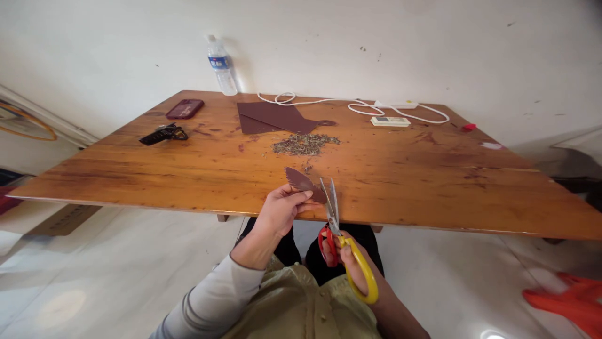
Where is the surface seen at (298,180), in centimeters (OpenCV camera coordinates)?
(0.7, 2.5, 26.9)

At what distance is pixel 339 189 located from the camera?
32.3 centimetres

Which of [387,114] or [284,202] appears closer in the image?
[284,202]

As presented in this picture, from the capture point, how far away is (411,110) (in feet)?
1.917

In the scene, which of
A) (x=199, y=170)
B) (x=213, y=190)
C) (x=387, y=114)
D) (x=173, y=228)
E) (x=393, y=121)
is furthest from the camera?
(x=173, y=228)

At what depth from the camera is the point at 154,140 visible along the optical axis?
393 mm

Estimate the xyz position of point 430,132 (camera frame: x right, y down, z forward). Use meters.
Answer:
(0.447, -0.161, 0.485)

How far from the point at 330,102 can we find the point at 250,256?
0.705m

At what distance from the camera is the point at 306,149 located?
1.331ft

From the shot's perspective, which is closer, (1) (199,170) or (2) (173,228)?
(1) (199,170)

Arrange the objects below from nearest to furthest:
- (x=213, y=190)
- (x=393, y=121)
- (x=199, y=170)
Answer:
(x=213, y=190)
(x=199, y=170)
(x=393, y=121)

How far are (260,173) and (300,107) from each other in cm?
41.5

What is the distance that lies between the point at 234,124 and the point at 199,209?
356mm

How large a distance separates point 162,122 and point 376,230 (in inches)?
48.44

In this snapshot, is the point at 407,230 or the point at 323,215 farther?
the point at 407,230

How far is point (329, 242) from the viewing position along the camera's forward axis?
0.892 ft

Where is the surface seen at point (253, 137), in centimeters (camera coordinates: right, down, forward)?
(-12.4, -12.7, 44.0)

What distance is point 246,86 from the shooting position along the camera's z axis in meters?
0.634

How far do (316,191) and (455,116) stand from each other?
2.358 ft

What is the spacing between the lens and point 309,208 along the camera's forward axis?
0.271m

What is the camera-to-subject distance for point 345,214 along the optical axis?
0.921ft

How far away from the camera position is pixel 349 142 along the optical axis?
1.430 ft

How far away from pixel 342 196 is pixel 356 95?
62.5 cm
